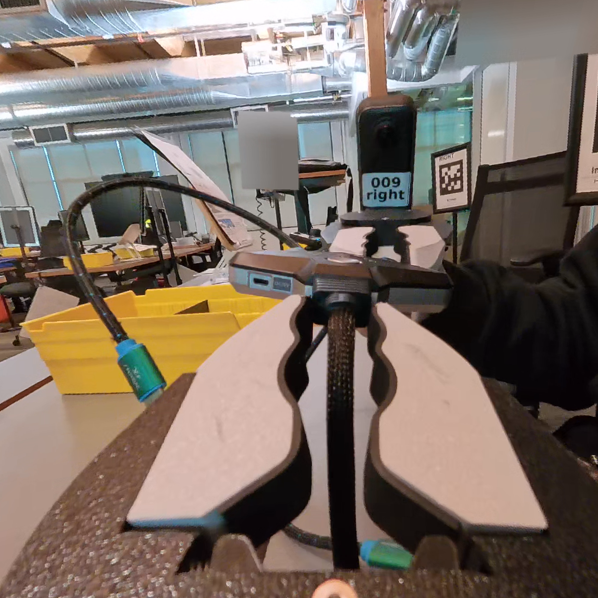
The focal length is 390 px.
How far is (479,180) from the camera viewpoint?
1.603 meters

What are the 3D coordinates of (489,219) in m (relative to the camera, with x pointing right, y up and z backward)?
(0.782, 0.310, -1.550)

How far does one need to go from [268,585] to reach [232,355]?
0.059 meters

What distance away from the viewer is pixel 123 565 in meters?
0.056

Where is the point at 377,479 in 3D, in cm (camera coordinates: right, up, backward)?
(1.4, -3.3, -6.6)

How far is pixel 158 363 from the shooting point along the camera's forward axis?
49.4 cm

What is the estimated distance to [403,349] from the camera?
98mm

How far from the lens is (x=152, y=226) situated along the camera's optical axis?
2.586m

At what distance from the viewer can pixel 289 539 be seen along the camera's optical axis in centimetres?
23.5

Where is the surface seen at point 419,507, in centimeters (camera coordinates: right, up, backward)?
(2.0, -3.6, -6.0)

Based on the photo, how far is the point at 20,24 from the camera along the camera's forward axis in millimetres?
3534

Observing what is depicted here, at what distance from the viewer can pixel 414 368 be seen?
0.092 meters

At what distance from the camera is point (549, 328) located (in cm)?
36.0
